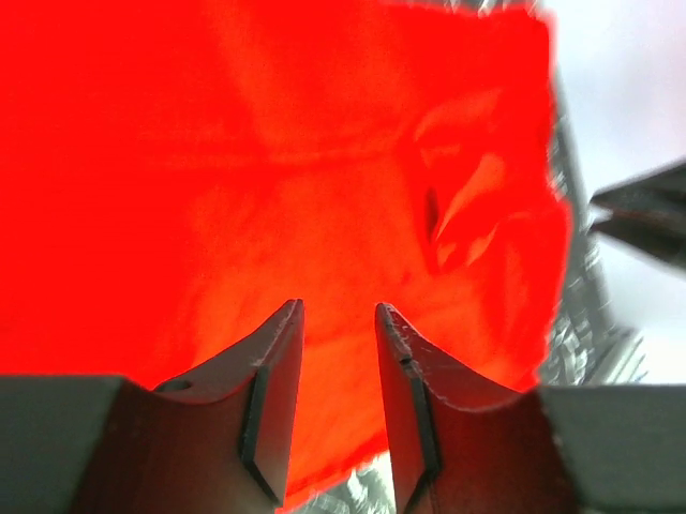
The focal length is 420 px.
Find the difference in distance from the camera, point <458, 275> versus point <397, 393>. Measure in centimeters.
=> Around 27.4 centimeters.
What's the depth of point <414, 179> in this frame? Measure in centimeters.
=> Around 34.2 centimeters.
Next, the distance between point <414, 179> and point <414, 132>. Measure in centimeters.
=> Around 3.8 centimeters.
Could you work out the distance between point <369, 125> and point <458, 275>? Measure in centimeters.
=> Around 15.7 centimeters.
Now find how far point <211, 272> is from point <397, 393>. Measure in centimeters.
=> Around 17.0 centimeters.
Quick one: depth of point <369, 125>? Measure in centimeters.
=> Around 31.0 centimeters.
